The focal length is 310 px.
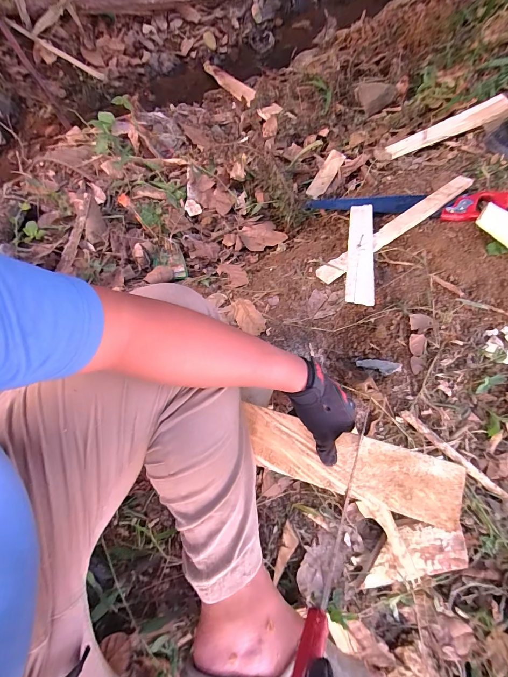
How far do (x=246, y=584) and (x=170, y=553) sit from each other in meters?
0.145

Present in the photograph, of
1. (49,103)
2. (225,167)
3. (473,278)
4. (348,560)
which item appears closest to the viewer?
(348,560)

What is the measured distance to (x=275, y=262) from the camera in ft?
2.436

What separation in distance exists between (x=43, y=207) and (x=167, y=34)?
1530 millimetres

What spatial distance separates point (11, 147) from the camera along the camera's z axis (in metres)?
1.331

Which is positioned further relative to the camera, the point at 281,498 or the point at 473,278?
the point at 473,278

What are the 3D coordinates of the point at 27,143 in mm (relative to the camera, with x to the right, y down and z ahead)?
(-1009, -867, 1366)

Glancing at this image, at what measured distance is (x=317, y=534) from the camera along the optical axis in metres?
0.527

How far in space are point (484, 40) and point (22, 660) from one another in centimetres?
189.8

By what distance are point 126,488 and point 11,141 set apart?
1.676m

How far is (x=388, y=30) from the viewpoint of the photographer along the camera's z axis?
5.009 feet

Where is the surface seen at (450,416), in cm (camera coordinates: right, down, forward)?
(38.8, 15.4, 60.5)

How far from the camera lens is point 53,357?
0.260 m

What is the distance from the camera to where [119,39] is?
63.59 inches

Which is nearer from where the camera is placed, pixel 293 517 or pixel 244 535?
pixel 244 535

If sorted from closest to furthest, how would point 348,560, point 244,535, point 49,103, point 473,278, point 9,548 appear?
point 9,548, point 244,535, point 348,560, point 473,278, point 49,103

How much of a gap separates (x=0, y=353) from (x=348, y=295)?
0.522m

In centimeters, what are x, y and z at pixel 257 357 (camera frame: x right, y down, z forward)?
(0.4, 2.3, 38.1)

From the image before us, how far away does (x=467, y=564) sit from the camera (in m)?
0.543

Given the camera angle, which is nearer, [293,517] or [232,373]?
[232,373]

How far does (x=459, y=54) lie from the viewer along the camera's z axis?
1.144 m

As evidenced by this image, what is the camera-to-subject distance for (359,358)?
0.623 m

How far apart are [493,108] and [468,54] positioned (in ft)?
1.204
